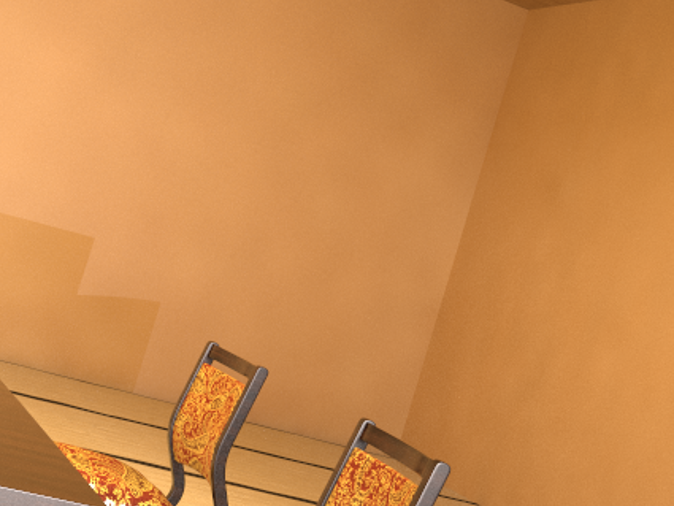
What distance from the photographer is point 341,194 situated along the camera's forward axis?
729cm

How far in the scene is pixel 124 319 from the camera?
6921 mm

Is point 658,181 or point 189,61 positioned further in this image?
point 189,61

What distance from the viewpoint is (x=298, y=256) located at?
23.7ft

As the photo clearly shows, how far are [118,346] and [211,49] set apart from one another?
1.54 m

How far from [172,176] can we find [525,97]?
188 centimetres

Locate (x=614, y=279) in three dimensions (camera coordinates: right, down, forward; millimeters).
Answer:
(1203, 119, 6144)

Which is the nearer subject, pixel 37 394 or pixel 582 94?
pixel 37 394

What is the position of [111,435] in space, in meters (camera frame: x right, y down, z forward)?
(-0.88, 0.71, 5.42)

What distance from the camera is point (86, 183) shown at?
679cm

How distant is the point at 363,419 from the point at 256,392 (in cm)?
67

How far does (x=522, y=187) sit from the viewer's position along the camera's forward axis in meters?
7.11

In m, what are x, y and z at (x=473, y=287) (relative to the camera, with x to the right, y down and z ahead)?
(0.70, 0.18, 7.28)

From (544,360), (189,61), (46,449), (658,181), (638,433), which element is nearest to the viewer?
(46,449)

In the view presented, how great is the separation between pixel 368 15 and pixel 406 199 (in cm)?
97

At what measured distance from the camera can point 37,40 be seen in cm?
665

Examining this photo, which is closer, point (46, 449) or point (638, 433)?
point (46, 449)

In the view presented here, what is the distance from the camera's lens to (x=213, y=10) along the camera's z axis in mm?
6950

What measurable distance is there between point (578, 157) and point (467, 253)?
0.98 meters

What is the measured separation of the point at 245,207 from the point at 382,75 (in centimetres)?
100

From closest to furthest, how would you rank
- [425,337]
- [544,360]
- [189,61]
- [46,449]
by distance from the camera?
1. [46,449]
2. [544,360]
3. [189,61]
4. [425,337]

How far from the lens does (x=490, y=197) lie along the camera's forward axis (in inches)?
291

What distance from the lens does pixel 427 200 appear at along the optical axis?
7.47 metres
